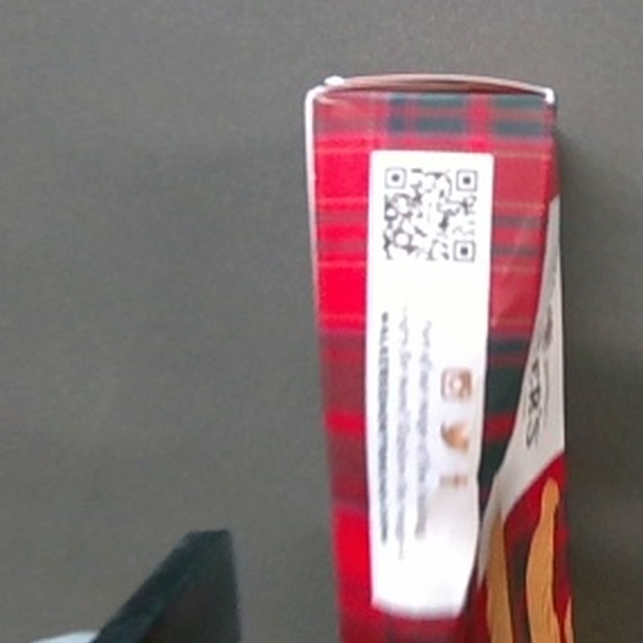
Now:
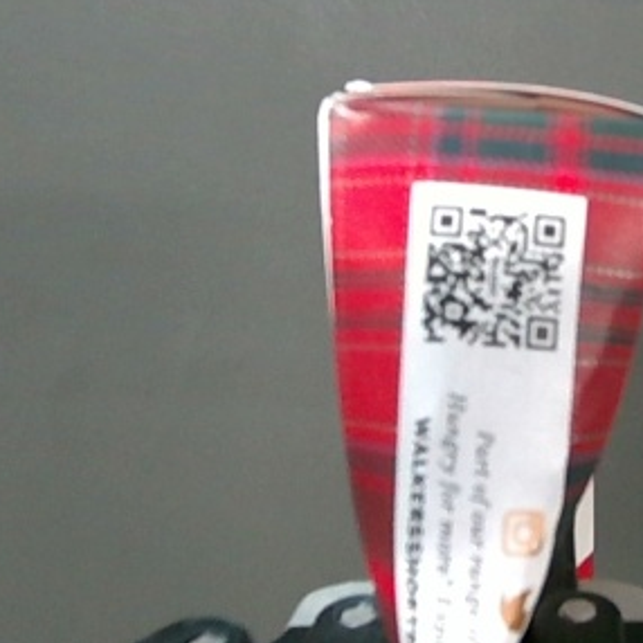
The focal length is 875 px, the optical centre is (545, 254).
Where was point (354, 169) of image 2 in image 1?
moved
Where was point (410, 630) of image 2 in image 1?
moved
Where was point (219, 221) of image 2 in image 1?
[153, 221]
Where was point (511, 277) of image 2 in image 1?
moved
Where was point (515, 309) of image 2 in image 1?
moved
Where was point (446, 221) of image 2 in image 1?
moved
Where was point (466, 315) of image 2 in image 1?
moved
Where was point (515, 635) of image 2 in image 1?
moved
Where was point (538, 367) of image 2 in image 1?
moved
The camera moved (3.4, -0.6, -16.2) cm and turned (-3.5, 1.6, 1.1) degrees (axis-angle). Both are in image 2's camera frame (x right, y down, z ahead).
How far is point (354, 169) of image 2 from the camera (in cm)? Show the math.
In image 1: it moved, so can't triangulate
Depth by eye ≈ 9.7 cm
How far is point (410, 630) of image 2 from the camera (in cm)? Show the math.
In image 1: it moved, so can't triangulate
Depth by eye ≈ 9.9 cm
